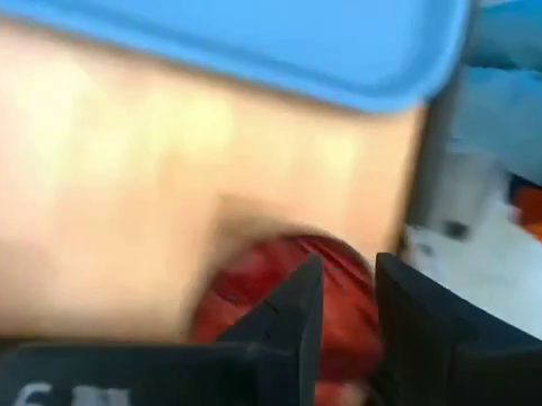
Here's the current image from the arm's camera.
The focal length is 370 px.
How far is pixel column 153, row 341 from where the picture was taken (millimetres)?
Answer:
Pixel column 153, row 341 sits about 258 mm away.
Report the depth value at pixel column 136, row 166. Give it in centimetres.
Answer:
Somewhere near 24.0 cm.
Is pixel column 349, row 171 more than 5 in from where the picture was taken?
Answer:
Yep.
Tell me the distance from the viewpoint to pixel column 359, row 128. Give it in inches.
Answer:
It's about 10.4 in away.
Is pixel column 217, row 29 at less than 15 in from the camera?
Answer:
Yep.
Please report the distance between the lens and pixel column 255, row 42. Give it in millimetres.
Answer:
Roughly 238 mm.
